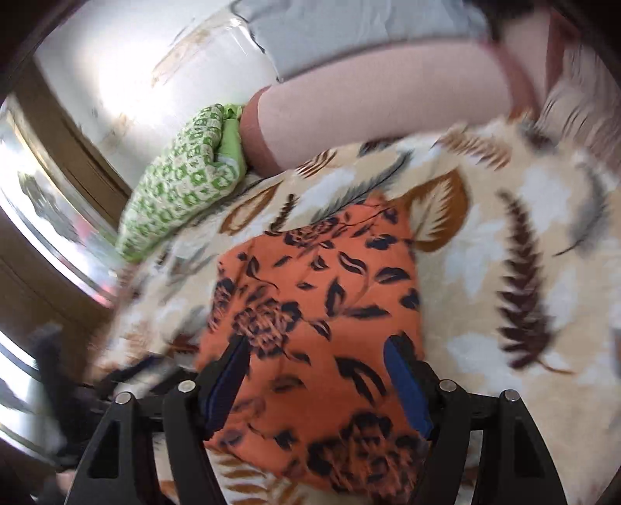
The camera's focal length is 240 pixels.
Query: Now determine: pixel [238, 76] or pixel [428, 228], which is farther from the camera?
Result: pixel [238, 76]
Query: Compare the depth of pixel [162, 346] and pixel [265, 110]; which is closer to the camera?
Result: pixel [162, 346]
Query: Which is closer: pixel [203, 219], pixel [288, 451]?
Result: pixel [288, 451]
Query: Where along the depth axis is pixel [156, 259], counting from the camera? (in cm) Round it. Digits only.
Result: 55
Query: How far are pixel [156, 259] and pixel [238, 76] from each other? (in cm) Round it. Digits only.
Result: 64
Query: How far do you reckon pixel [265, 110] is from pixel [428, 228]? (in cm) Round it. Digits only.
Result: 45
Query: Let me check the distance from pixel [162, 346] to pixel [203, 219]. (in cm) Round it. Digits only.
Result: 31
